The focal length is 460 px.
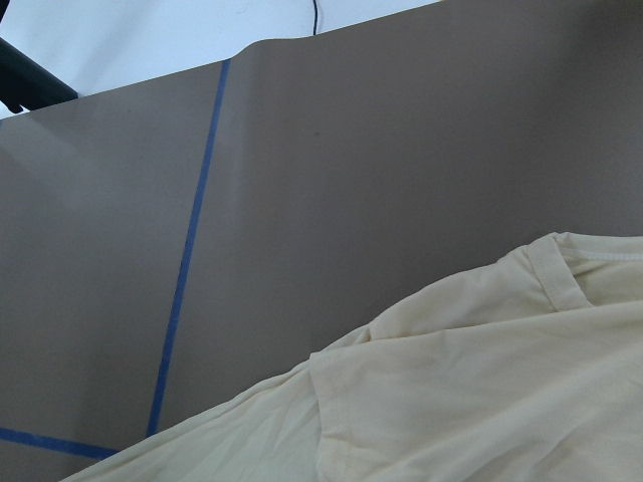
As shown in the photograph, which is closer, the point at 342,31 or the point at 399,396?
the point at 399,396

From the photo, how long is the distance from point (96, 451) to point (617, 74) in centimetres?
50.0

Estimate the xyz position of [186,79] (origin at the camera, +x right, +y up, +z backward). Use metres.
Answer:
(-0.153, 0.180, -0.522)

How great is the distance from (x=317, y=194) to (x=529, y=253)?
17.2 centimetres

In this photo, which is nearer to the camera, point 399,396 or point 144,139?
point 399,396

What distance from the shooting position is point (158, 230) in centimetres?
45.6

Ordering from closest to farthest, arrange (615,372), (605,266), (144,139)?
1. (615,372)
2. (605,266)
3. (144,139)

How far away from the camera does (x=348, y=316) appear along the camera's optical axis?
0.344 meters

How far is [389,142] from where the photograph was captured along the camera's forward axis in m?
0.381

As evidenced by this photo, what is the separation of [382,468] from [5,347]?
0.422 metres

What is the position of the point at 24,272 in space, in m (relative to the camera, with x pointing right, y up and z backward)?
(-0.335, -0.037, -0.521)

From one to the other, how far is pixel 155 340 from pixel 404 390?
0.227 metres

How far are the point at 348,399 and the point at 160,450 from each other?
16.2cm

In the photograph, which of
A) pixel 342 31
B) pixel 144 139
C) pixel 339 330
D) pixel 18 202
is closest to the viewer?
pixel 339 330

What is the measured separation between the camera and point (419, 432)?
29.5 cm

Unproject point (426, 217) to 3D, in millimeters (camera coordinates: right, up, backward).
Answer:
(77, 16, -345)

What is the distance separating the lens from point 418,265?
0.335 meters

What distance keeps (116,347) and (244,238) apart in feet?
0.519

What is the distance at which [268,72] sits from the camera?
0.469 m

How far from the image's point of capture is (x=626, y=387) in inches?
10.11

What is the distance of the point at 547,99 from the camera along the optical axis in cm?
33.7

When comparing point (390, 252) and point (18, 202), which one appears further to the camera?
point (18, 202)

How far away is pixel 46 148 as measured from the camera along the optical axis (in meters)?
0.592
